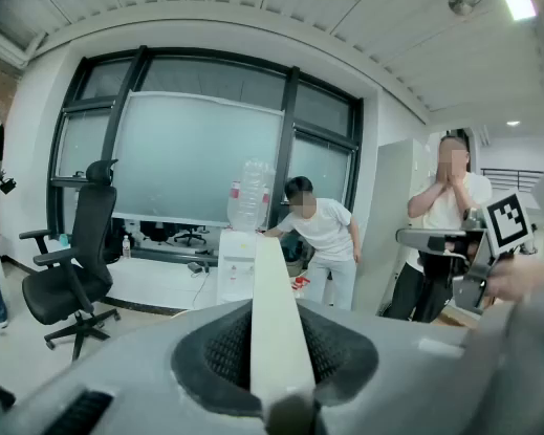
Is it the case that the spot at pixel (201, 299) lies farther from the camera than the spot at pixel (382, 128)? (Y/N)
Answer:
N
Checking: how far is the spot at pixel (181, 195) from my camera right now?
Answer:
1.35m
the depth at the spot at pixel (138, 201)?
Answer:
1.23m
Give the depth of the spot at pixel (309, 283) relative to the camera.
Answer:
1.29m
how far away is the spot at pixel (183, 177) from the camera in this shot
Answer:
1.33m
